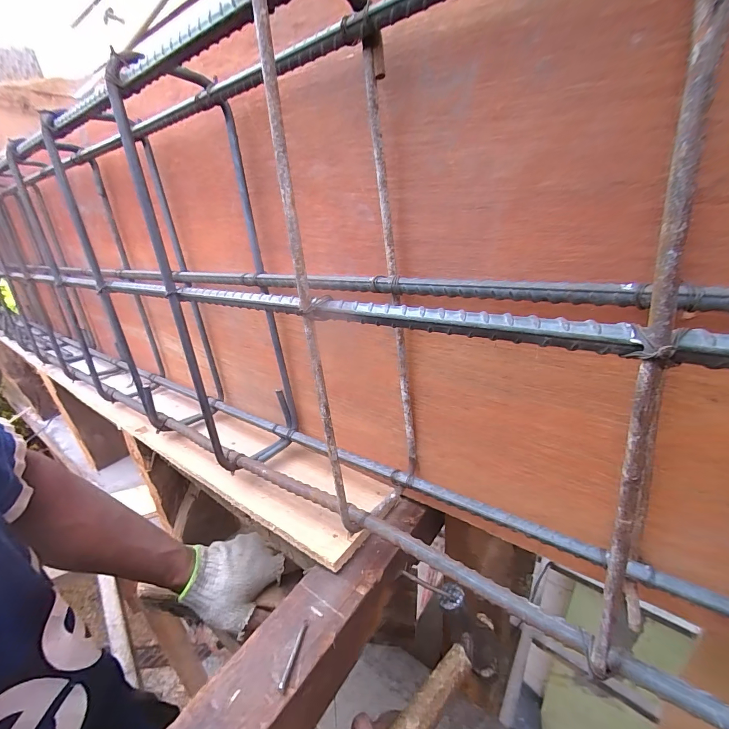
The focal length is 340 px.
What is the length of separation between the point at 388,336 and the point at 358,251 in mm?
74

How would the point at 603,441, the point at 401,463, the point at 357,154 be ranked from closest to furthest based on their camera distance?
the point at 603,441, the point at 357,154, the point at 401,463

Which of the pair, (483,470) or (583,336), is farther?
(483,470)

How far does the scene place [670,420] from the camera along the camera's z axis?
7.68 inches

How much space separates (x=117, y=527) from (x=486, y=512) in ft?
1.294

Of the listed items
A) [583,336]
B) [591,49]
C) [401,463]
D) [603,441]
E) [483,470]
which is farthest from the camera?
[401,463]

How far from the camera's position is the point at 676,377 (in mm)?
186

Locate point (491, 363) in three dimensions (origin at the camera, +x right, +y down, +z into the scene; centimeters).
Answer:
(9.0, -0.1, 24.4)

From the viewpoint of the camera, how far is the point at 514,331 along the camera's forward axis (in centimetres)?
14.1

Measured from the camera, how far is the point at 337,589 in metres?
0.269

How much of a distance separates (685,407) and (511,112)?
189mm

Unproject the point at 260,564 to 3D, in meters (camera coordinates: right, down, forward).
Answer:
(-0.135, 0.259, 0.446)

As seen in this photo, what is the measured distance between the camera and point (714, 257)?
0.162 metres

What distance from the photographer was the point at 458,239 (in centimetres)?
23.1

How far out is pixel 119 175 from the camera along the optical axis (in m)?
0.477

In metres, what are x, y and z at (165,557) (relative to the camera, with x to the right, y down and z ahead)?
(-0.233, 0.226, 0.404)

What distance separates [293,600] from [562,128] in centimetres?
35.2

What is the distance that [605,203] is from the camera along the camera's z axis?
0.591 feet

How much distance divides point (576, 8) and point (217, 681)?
420 millimetres

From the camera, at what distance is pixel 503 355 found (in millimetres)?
237

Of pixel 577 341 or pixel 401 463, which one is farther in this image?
pixel 401 463

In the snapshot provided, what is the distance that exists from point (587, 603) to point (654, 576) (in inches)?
60.25

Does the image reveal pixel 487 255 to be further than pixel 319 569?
No
